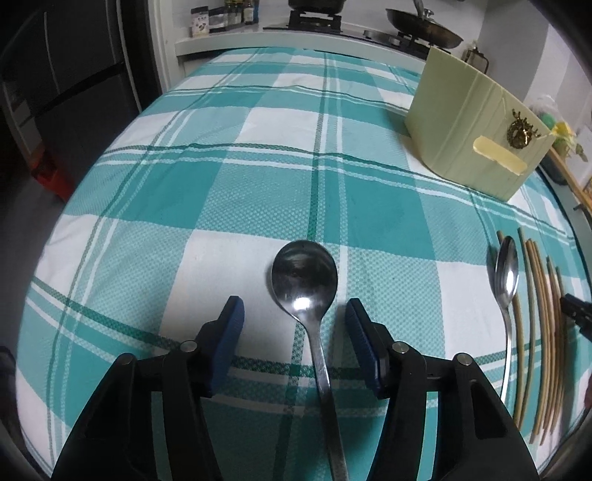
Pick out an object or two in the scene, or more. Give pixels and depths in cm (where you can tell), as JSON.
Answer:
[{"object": "dark pan", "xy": [425, 26]}, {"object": "dark fridge", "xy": [66, 85]}, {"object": "white counter", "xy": [236, 37]}, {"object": "checked bench", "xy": [221, 207], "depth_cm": 15.6}, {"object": "round-bowled steel spoon", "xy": [303, 276], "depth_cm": 12.2}]

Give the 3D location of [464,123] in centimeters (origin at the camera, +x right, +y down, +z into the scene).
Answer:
(15.5, -11.1, 14.2)

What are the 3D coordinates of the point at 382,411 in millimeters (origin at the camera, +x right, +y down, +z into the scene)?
(48, 90, 93)

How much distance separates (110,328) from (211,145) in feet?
0.585

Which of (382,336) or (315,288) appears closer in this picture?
(382,336)

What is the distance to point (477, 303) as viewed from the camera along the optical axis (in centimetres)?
12.8

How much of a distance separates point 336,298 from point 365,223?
2.37 inches

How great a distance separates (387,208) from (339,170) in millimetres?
53

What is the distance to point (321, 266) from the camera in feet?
0.406

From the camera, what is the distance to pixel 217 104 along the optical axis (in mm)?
243

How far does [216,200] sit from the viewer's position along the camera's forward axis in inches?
6.25

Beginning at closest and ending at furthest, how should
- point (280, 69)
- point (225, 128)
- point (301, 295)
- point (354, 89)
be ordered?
1. point (301, 295)
2. point (225, 128)
3. point (354, 89)
4. point (280, 69)

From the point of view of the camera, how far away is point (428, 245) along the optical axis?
5.96 inches

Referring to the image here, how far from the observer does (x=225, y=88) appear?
276 mm

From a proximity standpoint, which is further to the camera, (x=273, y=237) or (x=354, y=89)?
(x=354, y=89)

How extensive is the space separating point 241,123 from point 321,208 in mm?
140

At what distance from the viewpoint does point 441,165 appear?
0.621 ft

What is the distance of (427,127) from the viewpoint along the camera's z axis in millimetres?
191
